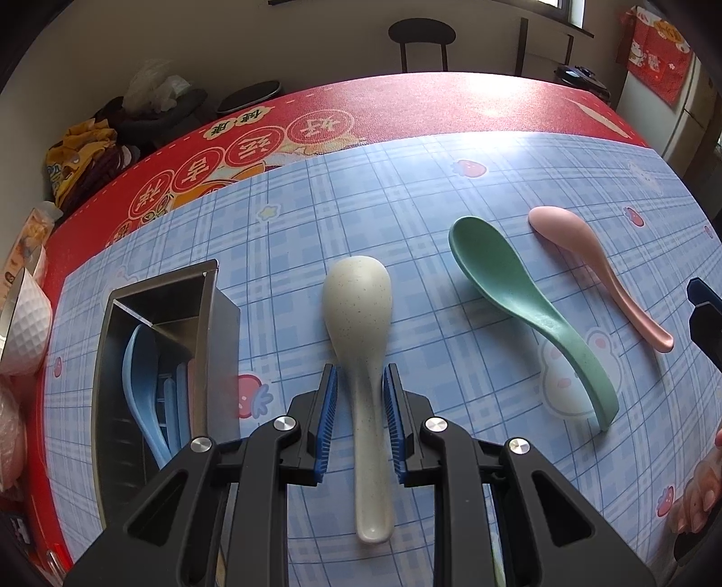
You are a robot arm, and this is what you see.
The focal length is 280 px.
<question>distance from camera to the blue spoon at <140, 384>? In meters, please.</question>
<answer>0.117 meters</answer>
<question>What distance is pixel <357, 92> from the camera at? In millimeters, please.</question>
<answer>283 millimeters</answer>
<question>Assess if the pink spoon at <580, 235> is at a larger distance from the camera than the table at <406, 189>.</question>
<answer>Nope</answer>
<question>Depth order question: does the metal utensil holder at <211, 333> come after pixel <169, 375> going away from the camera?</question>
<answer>Nope</answer>
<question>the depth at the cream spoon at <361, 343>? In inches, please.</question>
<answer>4.9 inches</answer>
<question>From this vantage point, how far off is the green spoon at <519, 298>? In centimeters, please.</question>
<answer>12.8 centimeters</answer>
